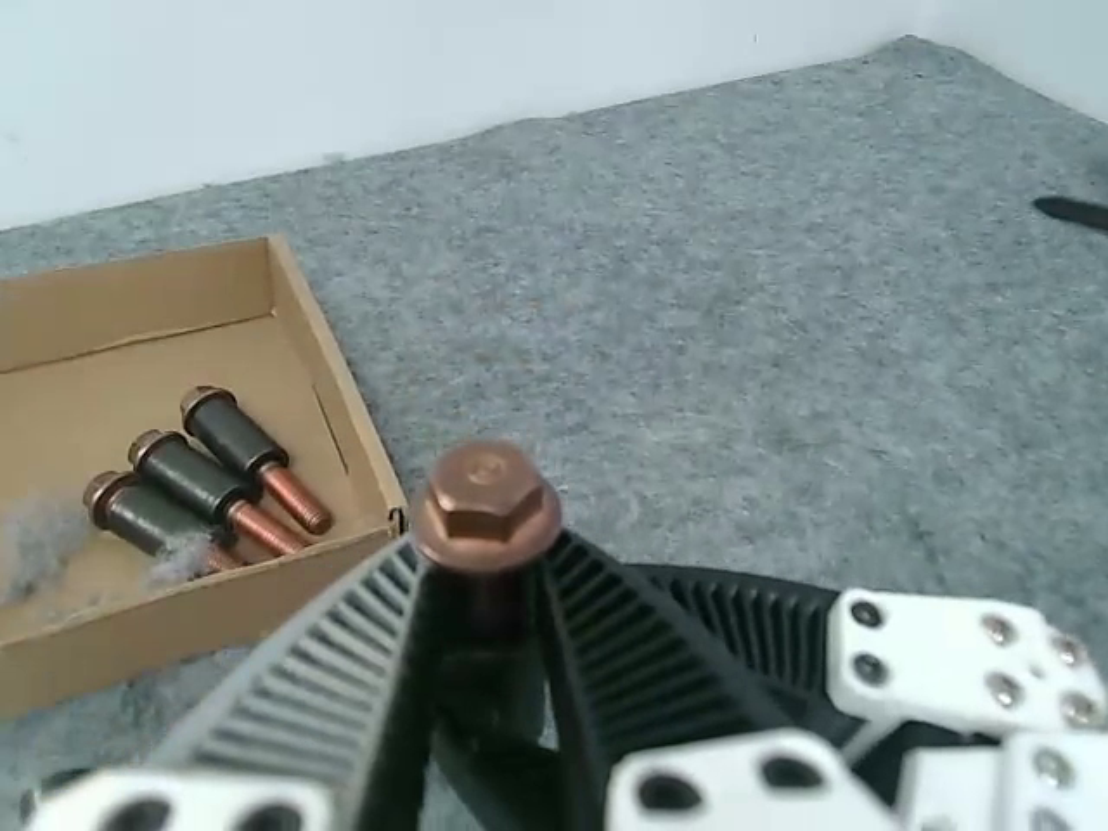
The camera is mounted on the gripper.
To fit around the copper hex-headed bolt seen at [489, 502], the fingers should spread 2 centimetres.
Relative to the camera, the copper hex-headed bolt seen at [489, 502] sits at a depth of 11 centimetres.
